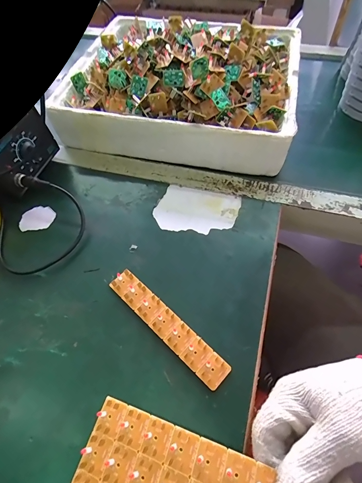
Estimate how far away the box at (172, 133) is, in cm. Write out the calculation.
Edge pixels: (46, 102), (296, 111)
True size: about 43.0 cm
Size in pixels = sqrt((296 - 46)^2 + (111 - 102)^2) = 250 px
Focal length: about 290 px
Distance from the camera = focal length * true size / size in pixels = 290 * 43.0 / 250 = 49.9 cm
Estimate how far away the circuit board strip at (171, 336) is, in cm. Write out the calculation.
Edge pixels: (116, 274), (222, 380)
True size: about 16.7 cm
Size in pixels = sqrt((222 - 116)^2 + (380 - 274)^2) = 150 px
Distance from the camera = focal length * true size / size in pixels = 290 * 16.7 / 150 = 32.3 cm
